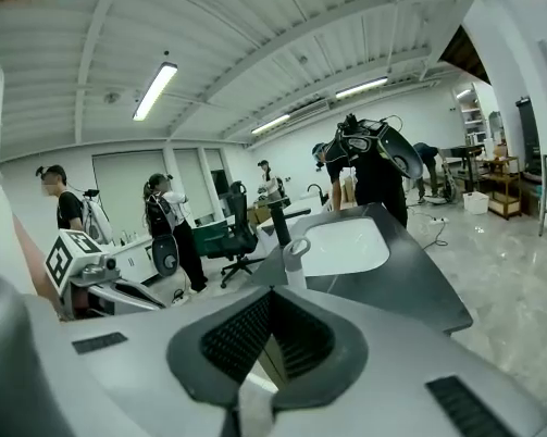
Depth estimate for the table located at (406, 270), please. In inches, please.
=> 11.5 inches
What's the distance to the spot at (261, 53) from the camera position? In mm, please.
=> 1582 millimetres
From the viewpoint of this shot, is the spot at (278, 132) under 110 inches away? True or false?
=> false
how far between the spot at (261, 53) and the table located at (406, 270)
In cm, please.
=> 266.2 centimetres
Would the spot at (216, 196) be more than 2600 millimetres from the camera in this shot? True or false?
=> true
